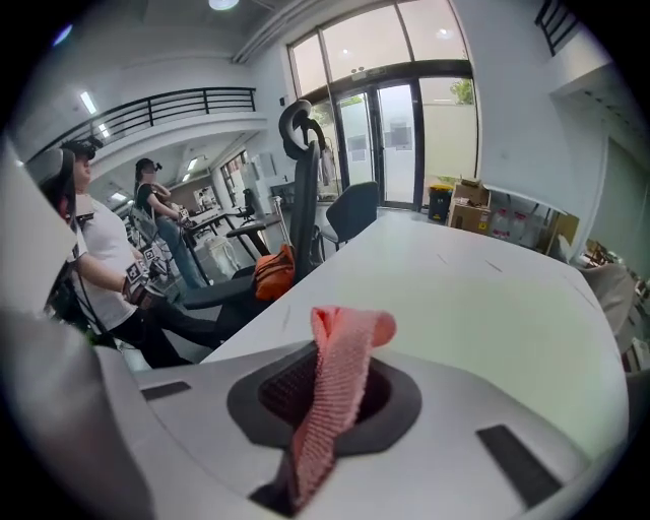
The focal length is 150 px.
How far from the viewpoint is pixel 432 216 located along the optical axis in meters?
2.319

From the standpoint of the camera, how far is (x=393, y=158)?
241.1cm

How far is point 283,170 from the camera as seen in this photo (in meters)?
3.589

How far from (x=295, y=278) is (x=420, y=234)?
1.401 feet

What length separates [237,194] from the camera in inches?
185.96

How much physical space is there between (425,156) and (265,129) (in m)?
3.892

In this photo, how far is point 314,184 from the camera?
35.2cm

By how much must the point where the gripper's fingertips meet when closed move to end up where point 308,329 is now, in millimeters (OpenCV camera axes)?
(-20, 35, 92)

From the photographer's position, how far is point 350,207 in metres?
0.957

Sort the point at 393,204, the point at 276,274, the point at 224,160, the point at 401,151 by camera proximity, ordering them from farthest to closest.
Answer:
the point at 224,160
the point at 393,204
the point at 401,151
the point at 276,274

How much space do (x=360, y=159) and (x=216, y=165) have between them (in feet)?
17.410

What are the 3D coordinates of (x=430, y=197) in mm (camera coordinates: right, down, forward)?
(1685, -1118, 2159)

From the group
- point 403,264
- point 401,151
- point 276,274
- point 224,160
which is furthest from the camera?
point 224,160

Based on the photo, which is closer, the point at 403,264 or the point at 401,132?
the point at 403,264

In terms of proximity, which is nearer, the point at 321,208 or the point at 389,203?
the point at 389,203

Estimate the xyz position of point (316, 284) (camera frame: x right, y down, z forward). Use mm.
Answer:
(-21, 36, 270)

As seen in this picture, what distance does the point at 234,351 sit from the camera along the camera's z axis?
6.99 inches

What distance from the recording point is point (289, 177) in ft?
11.833

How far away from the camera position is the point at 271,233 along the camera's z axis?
110.54 inches

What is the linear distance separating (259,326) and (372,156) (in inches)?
132.80

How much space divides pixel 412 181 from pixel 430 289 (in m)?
3.084

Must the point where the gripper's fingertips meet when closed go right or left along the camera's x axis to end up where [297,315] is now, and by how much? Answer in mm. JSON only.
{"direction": "left", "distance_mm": 40}

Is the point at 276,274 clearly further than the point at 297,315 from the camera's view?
Yes

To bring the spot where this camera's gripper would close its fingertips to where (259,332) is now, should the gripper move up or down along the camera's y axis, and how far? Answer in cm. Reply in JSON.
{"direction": "down", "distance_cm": 4.5}

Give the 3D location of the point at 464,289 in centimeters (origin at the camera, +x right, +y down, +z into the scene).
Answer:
(22.5, 4.1, 20.3)

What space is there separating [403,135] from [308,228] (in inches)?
119.45

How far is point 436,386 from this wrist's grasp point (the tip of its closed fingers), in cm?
13.8
